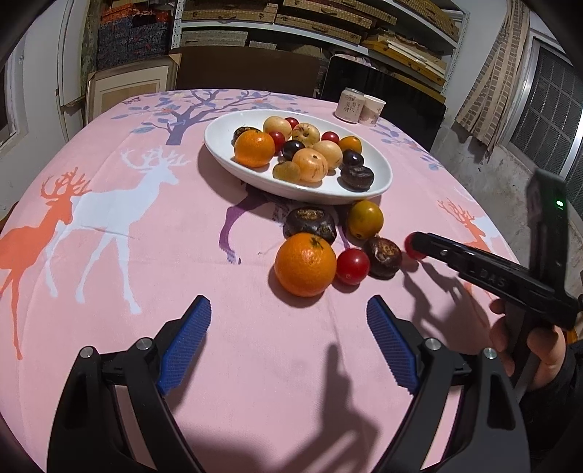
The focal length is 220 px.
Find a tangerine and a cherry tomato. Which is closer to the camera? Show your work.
Tangerine: at (304, 266), depth ~ 14.6 cm
Cherry tomato: at (353, 265), depth ~ 16.7 cm
Comparison: 14.6 < 16.7
Closer to the camera: tangerine
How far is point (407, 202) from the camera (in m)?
0.300
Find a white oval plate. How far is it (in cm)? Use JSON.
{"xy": [221, 128], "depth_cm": 28.2}
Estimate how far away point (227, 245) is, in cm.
18.3
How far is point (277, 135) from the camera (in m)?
0.270
